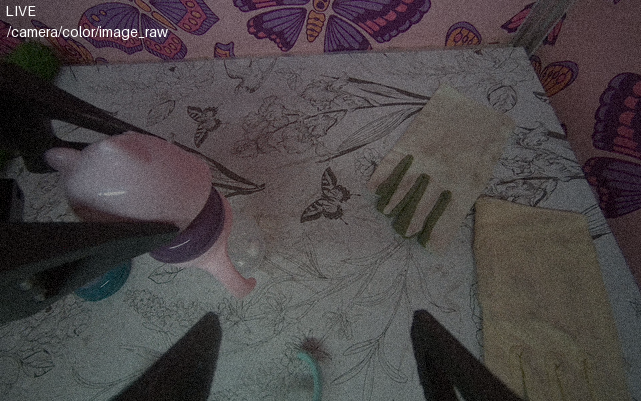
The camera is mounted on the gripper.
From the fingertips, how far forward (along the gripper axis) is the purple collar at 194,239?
3.0 in.
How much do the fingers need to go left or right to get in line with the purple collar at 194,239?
Left: 3.7 in.
